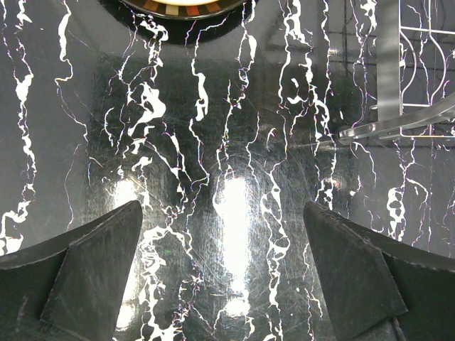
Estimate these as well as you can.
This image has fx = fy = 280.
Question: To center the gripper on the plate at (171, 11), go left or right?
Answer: Left

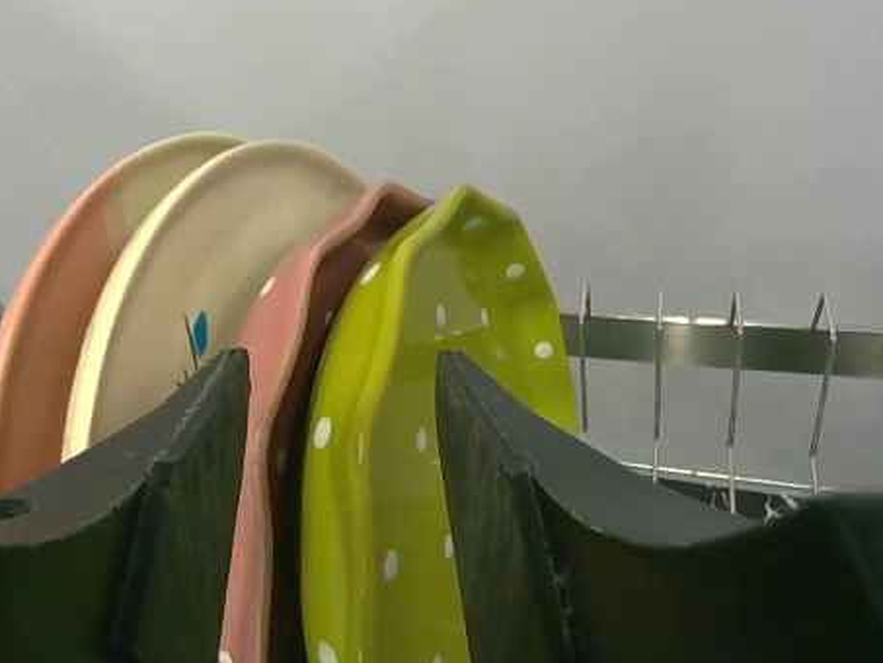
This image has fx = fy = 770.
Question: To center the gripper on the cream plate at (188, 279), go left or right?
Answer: Left

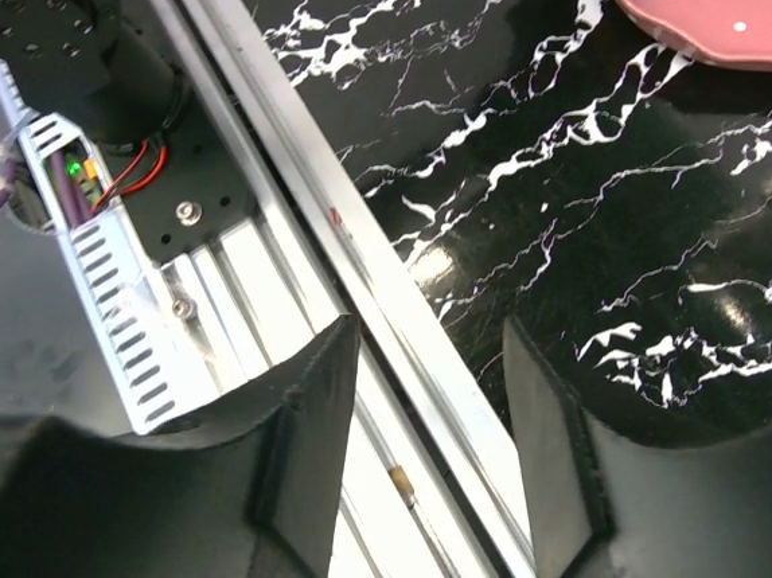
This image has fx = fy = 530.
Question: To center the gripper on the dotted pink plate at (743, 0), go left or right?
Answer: Right

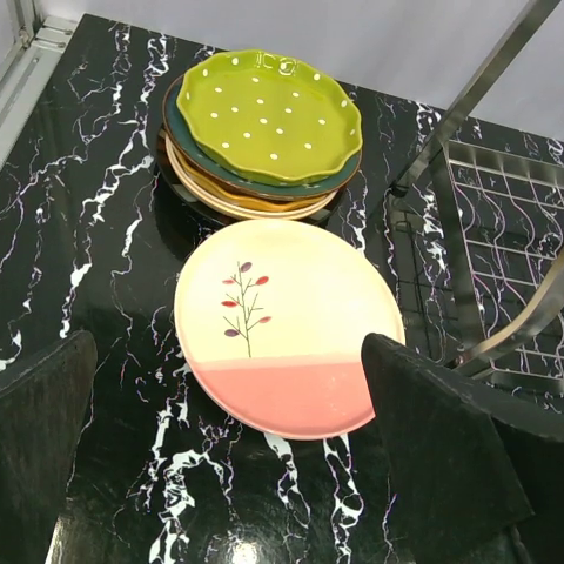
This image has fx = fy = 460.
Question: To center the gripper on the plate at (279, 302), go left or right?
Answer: Right

